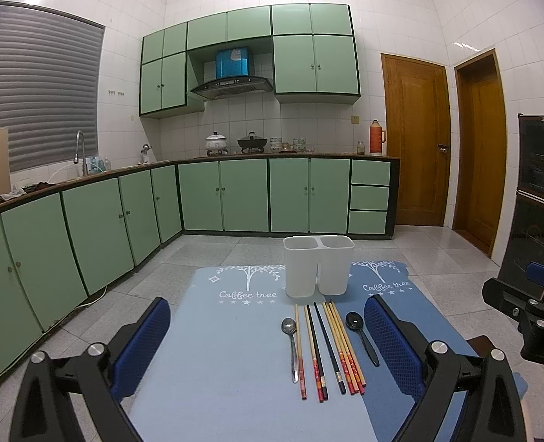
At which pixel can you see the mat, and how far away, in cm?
[228,354], 35.9 cm

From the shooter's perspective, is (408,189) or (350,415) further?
(408,189)

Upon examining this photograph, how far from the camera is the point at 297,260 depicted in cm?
48.9

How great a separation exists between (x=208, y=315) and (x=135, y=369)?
1.387 feet

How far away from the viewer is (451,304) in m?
1.12

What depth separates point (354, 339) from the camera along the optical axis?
38.1 centimetres

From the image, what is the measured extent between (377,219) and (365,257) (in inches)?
18.38

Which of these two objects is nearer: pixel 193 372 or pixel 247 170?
pixel 193 372

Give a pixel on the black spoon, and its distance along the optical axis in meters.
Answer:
(362, 336), 0.381 meters

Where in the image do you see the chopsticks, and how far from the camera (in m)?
[326, 350], 0.361 m

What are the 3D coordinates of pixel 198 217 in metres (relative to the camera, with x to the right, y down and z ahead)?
(-0.752, -0.040, 2.387)

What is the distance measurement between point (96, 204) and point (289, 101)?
6.674ft

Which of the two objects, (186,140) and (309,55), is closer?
(309,55)

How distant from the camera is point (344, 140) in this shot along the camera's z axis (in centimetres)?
243.7

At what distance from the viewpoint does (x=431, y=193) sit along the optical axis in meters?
2.43

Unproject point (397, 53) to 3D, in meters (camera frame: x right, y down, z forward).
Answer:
(1.462, -1.942, 1.999)

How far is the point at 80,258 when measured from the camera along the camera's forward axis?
111.7cm

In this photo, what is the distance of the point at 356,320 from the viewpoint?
412 millimetres

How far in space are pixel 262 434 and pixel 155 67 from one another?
298.4 cm

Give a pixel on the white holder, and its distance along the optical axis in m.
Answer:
(318,265), 0.507 m

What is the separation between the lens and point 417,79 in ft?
6.74
